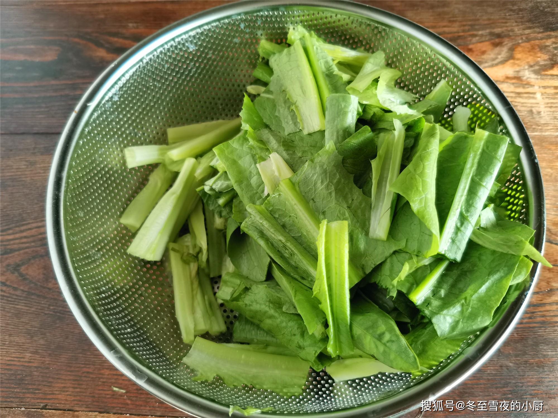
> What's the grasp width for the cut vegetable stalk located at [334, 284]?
0.018 metres
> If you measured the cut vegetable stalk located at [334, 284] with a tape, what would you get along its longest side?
0.070 metres
